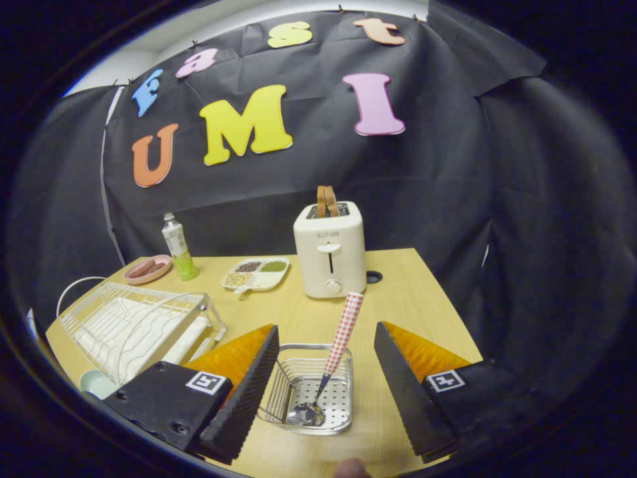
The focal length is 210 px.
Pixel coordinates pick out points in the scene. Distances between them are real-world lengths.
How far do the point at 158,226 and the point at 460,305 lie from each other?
141.4cm

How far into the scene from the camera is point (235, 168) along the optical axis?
2.221ft

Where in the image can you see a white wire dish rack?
[129, 325]

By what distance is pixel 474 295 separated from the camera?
0.707 metres

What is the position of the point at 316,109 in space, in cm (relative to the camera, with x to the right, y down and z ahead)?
(-1.1, -49.1, 57.9)

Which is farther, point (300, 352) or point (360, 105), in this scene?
point (360, 105)

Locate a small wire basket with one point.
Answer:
(340, 421)

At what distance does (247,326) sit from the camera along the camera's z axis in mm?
335

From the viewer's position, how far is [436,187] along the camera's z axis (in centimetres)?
61.2

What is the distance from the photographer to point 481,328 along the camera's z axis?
2.004ft

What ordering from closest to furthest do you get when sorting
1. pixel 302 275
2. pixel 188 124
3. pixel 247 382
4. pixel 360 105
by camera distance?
pixel 247 382, pixel 302 275, pixel 360 105, pixel 188 124

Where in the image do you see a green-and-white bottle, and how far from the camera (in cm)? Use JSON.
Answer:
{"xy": [178, 247], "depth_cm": 51.1}

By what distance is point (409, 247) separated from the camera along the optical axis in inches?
27.28

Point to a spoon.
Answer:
(332, 369)

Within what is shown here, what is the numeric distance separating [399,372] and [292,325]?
27.6 centimetres

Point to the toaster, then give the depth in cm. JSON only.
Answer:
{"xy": [330, 255], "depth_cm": 34.5}

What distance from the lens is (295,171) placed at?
659mm

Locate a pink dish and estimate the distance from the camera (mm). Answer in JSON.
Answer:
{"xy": [146, 269], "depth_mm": 593}

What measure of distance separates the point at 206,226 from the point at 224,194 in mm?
168

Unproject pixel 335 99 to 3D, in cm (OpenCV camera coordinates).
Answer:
(4.9, -52.7, 55.8)

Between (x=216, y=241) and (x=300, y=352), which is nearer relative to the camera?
(x=300, y=352)

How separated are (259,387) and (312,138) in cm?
70.4

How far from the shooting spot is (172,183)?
2.342 feet
